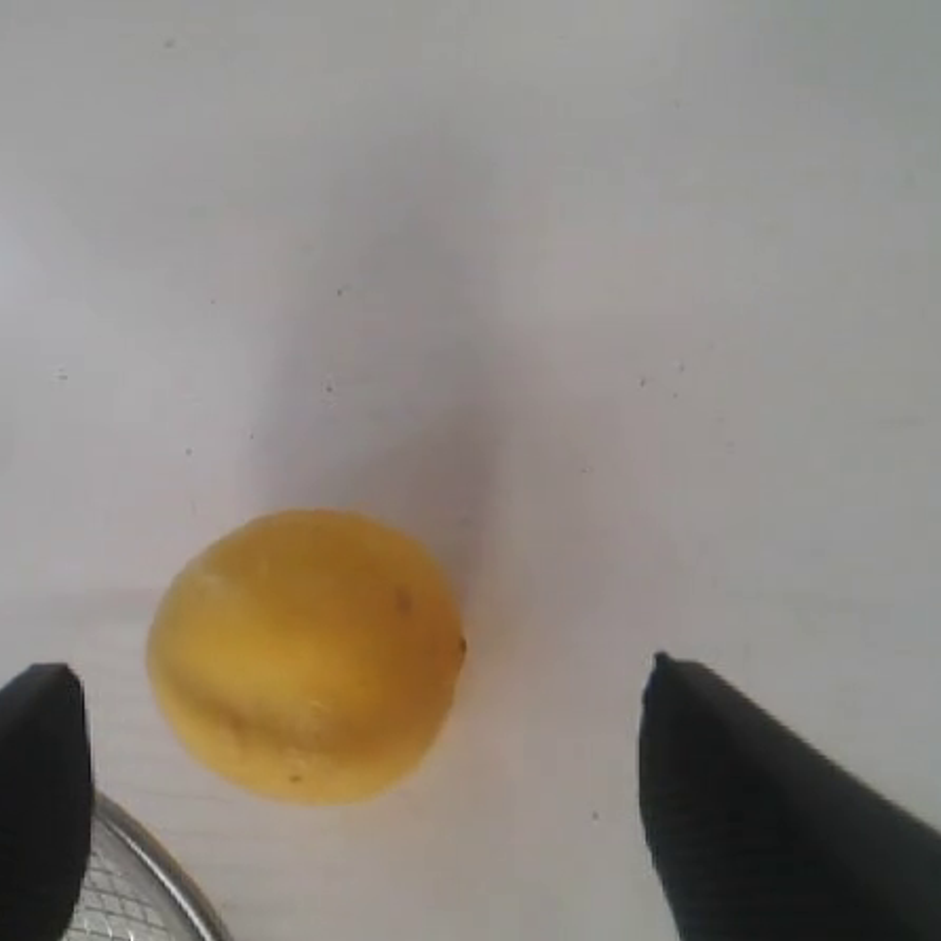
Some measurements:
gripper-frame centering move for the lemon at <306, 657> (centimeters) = 1 left, 2 down
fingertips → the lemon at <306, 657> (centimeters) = 6
